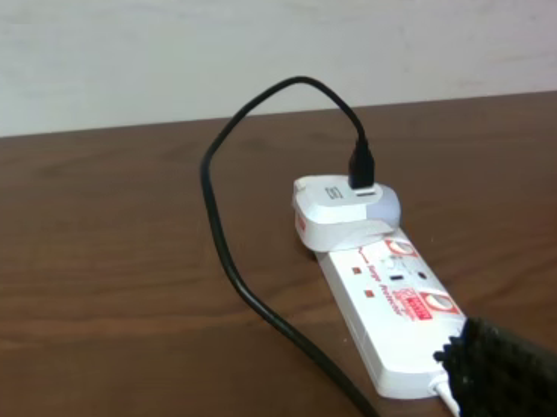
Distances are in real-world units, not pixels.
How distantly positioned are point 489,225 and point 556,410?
1.226ft

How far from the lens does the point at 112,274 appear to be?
1.178ft

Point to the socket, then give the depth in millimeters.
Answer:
(394, 310), 302 millimeters

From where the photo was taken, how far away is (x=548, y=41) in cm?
64.6

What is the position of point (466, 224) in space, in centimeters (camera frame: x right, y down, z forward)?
(14.9, 1.3, 42.8)

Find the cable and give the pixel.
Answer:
(223, 251)

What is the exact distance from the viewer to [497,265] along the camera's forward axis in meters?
0.386

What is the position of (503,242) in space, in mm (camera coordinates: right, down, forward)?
(168, 26, 410)

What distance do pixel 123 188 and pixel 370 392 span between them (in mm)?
296

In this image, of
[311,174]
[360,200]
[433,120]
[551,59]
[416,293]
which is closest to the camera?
[416,293]

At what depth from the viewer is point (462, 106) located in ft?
2.115

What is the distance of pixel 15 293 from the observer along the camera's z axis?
33.5 centimetres

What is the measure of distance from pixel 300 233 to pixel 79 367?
0.592ft

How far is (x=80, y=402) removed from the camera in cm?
26.6

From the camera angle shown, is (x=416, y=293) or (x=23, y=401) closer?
(x=23, y=401)

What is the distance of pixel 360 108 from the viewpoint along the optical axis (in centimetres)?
63.9

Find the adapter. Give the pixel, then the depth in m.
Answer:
[341,210], 0.356 m

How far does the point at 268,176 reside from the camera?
48.7 centimetres

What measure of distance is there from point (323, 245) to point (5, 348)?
22.6 cm

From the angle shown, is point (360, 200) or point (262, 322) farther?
point (360, 200)
